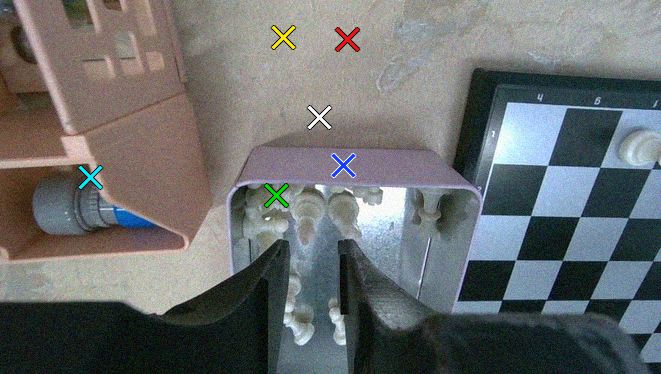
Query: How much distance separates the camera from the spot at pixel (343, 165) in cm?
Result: About 15.8cm.
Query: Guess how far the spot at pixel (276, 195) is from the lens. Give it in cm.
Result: About 16.3cm.
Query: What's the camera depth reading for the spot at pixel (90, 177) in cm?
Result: About 16.5cm.
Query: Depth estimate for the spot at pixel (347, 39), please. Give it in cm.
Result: About 16.5cm.
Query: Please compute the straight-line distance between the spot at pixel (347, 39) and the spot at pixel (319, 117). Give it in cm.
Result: About 4.1cm.
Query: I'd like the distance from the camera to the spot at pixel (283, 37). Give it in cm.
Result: About 16.3cm.
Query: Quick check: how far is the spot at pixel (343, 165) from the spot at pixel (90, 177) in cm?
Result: About 12.6cm.
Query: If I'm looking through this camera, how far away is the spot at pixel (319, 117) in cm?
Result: About 18.0cm.
